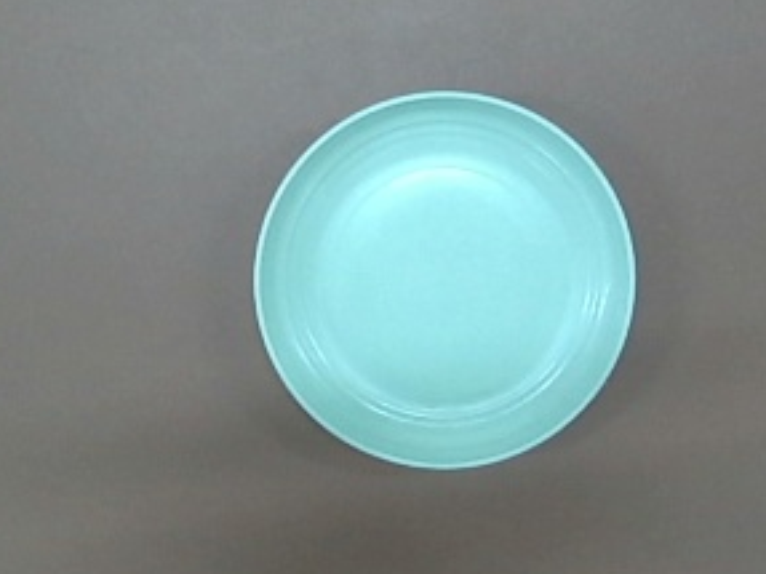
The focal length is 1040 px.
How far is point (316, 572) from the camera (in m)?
0.581
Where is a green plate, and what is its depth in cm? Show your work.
Pixel: (441, 254)
Edges: (257, 280), (633, 280)
Size in pixels = 633 - 257 = 376 px
Actual size: about 19.5 cm
Depth = focal length * actual size / size in pixels = 1040 * 19.5 / 376 = 53.9 cm
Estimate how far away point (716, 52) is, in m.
0.549
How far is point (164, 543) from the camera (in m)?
0.578
